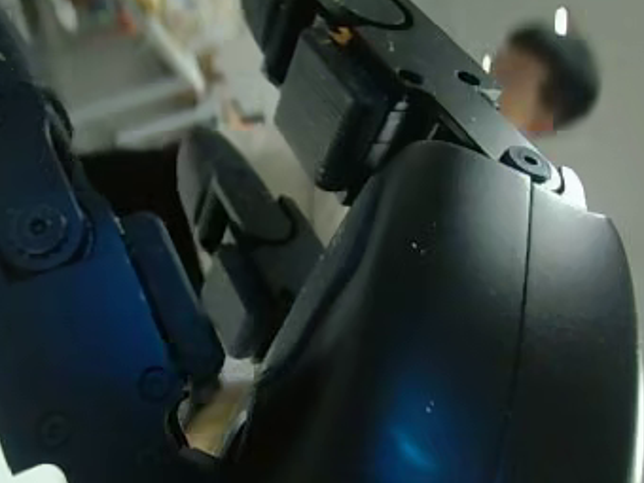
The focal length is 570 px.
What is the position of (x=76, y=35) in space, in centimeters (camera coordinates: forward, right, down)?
(312.8, -138.9, -117.8)

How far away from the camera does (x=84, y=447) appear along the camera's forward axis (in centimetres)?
6.4

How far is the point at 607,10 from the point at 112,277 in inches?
135.34

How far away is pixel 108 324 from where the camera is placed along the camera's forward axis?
6.8cm

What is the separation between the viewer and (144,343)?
0.069m

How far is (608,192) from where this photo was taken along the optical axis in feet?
10.427

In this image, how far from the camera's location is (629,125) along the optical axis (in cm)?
298.3

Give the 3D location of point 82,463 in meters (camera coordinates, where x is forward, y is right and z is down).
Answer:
(0.063, -0.028, 0.027)

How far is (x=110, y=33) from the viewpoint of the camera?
3.190 m

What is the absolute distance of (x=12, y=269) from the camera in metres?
0.066

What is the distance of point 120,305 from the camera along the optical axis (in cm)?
7.0

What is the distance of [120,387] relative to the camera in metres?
0.067

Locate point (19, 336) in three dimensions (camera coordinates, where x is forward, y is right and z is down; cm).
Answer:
(6.5, -3.7, 1.2)
